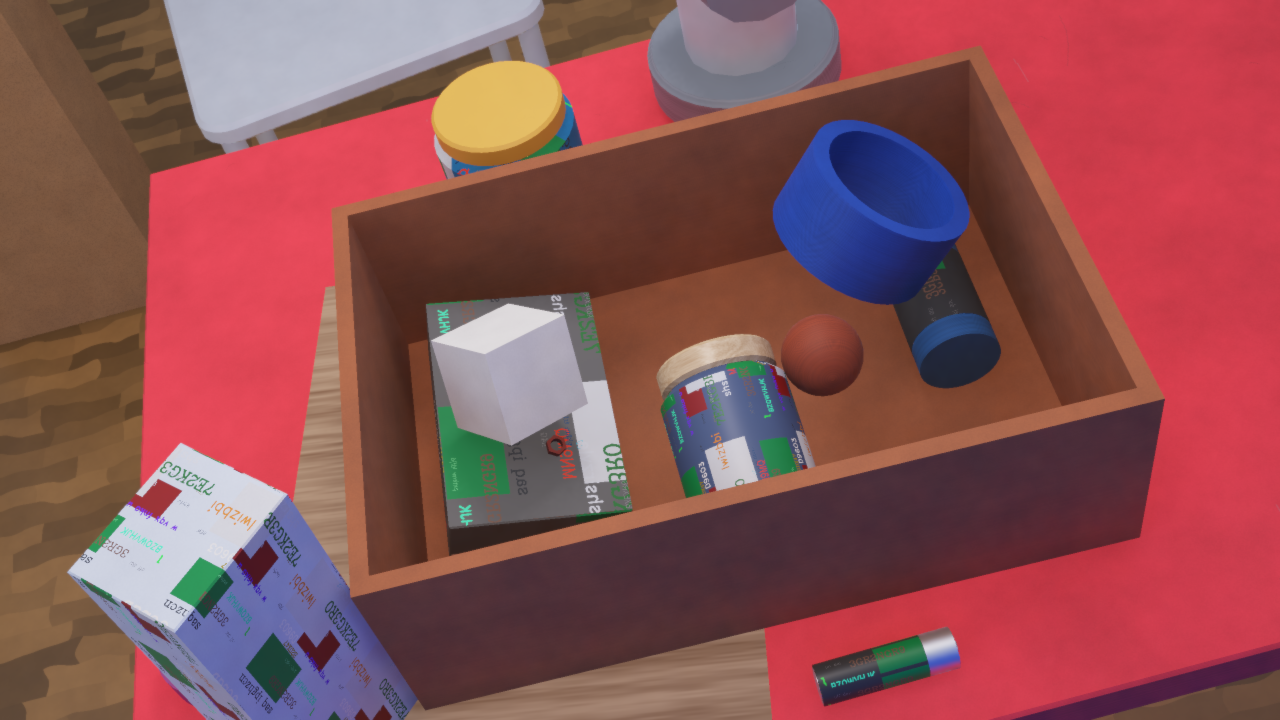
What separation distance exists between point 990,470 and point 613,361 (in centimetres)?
27.4

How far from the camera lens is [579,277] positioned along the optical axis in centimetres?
89.2

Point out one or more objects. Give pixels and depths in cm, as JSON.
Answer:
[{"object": "battery", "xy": [886, 666], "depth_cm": 70.3}]

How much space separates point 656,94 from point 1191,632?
1.654 ft

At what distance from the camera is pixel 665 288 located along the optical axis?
2.962 feet

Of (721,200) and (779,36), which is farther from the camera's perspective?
(779,36)

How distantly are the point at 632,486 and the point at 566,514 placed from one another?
72 mm

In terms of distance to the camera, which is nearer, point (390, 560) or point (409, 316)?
point (390, 560)

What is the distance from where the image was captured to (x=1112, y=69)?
0.959m

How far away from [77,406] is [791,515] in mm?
1674

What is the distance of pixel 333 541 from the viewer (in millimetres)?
831

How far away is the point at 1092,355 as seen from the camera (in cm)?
71.6

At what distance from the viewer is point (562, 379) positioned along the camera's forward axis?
29.65 inches

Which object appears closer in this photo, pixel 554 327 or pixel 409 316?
pixel 554 327

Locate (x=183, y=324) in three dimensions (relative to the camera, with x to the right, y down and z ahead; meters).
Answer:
(-0.303, -0.024, 0.961)

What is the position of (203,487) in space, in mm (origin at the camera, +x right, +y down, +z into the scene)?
(-186, 54, 618)

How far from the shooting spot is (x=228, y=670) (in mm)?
613

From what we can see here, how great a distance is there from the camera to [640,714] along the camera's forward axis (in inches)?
28.79
